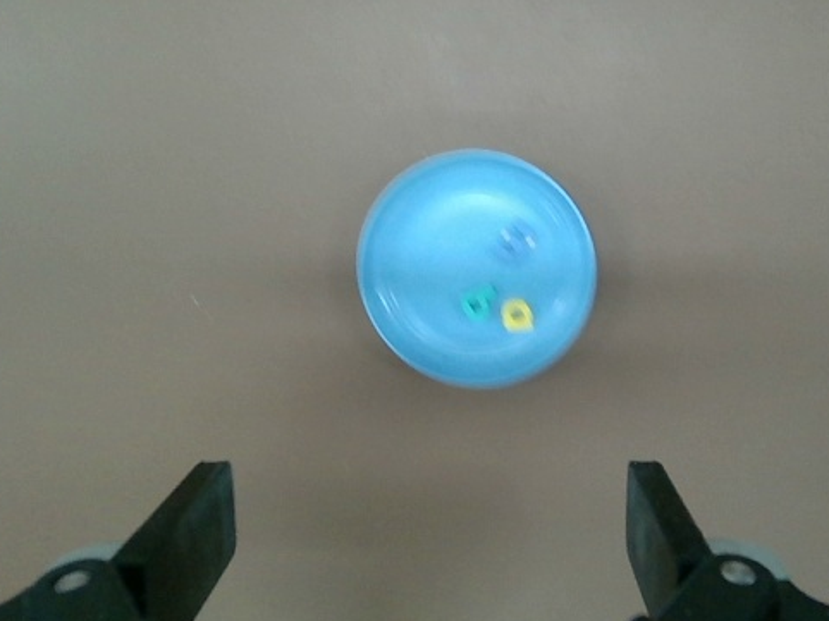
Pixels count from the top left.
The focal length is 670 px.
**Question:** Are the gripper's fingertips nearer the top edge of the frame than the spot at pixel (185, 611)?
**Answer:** yes

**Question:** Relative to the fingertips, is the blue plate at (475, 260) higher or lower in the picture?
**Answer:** higher

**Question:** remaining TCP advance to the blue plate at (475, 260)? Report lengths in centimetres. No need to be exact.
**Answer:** 41

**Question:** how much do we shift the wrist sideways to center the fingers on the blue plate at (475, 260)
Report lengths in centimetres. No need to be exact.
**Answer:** 1 to the right

